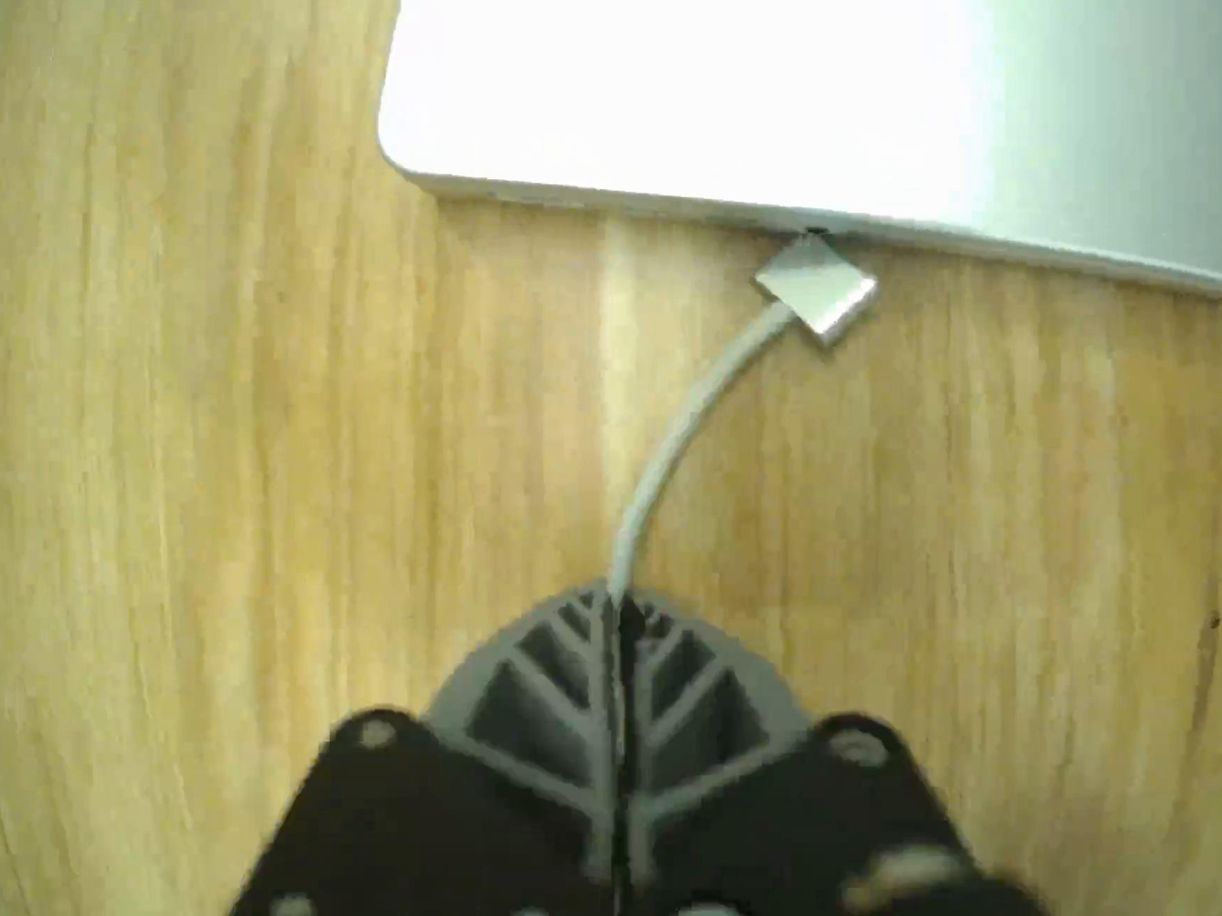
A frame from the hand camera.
Q: Let's figure out how wide the flat silver-white connector is. (in cm)
A: Around 1.6 centimeters, I'd say.
Q: I want to know how far the flat silver-white connector at x=815, y=292 is from the MacBook at x=844, y=1. (in cm)
A: About 4.6 centimeters, straight-line.
Q: How much distance separates the camera from the flat silver-white connector? (in cm)
A: 11.0 centimeters.
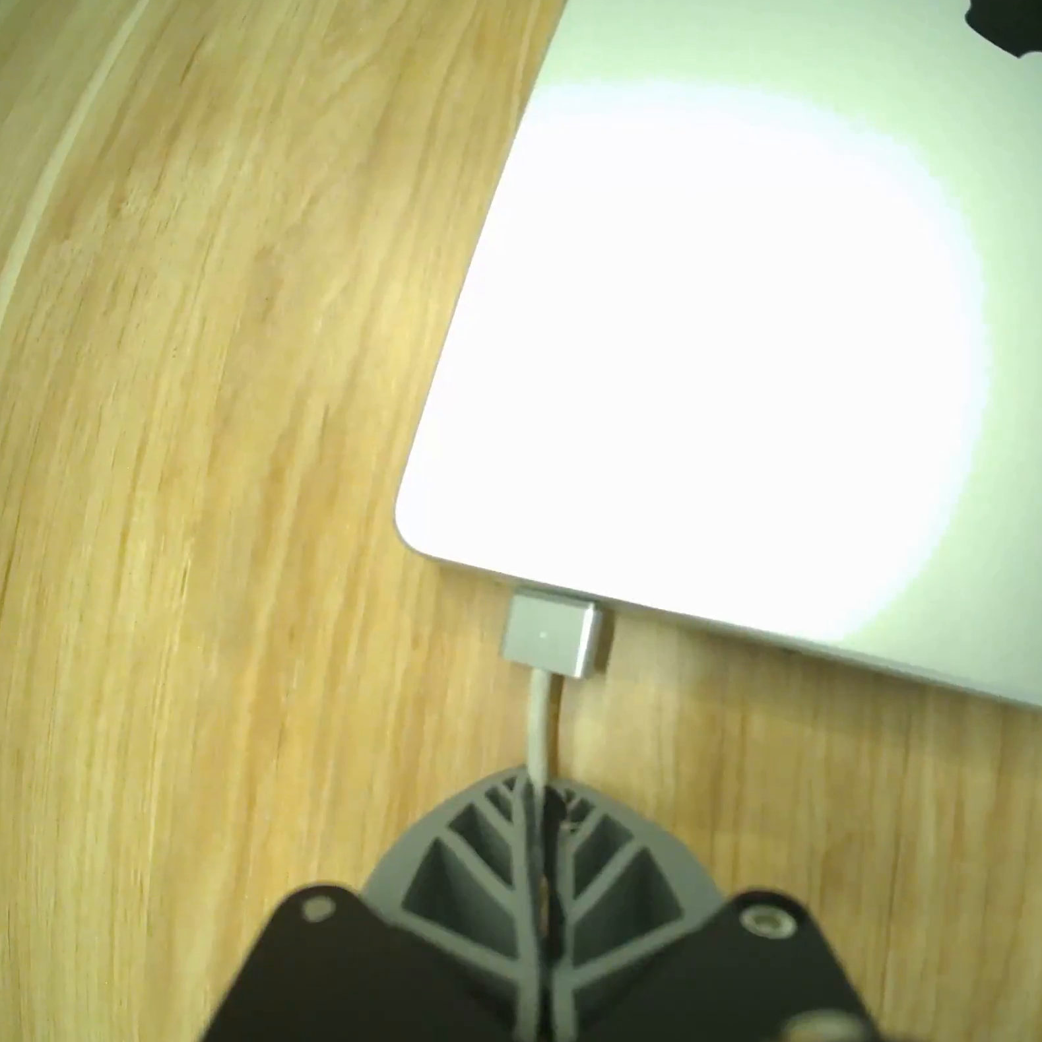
Q: Let's figure out how wide the flat silver connector is. (in cm)
A: Around 1.7 centimeters, I'd say.
Q: I want to know how far the silver MacBook at x=846, y=377 is from the flat silver connector at x=551, y=635. (in cm)
A: About 6.7 centimeters, straight-line.
Q: How much distance separates the camera from the silver MacBook? (in cm)
A: 10.4 centimeters.
